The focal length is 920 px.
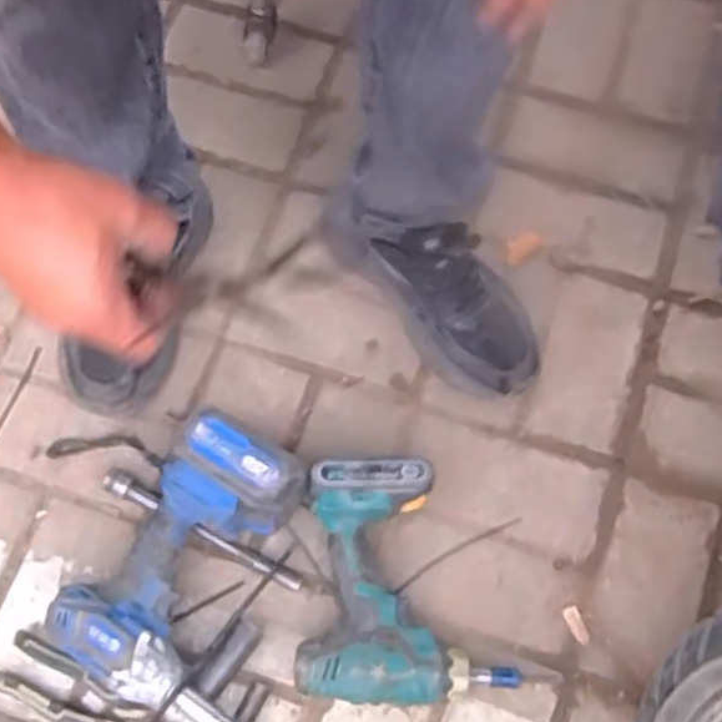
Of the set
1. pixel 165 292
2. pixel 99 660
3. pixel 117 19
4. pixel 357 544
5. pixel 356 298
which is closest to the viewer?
pixel 165 292

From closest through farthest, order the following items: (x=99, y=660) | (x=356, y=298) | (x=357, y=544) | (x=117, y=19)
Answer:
(x=117, y=19) → (x=99, y=660) → (x=357, y=544) → (x=356, y=298)

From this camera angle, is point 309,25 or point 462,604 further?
point 309,25

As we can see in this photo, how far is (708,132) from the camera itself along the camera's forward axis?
1.032 meters

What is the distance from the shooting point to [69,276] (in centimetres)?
43.0

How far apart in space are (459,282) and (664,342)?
237mm

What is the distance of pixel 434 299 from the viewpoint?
83.6cm

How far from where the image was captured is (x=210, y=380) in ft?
2.861

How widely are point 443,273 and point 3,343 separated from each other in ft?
1.405

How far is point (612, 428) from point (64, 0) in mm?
600

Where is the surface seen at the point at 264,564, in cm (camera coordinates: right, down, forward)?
(-8.5, 18.1, 79.5)

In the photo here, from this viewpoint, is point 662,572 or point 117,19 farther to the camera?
point 662,572

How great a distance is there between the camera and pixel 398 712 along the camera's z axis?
75.9 centimetres

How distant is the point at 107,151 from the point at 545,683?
0.570 meters

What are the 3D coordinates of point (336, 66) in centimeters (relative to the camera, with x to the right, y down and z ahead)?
(-3.1, -31.9, 104.6)

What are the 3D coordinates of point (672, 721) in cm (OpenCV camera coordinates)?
(22.3, 26.1, 66.1)

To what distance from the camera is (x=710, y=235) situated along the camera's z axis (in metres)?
0.989

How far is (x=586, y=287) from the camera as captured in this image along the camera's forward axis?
3.139 feet

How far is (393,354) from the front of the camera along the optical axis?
0.898 m

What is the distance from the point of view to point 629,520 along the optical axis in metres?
0.850

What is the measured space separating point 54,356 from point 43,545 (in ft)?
0.619

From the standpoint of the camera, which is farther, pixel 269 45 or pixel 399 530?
pixel 269 45

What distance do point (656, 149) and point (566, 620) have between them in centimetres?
51.9
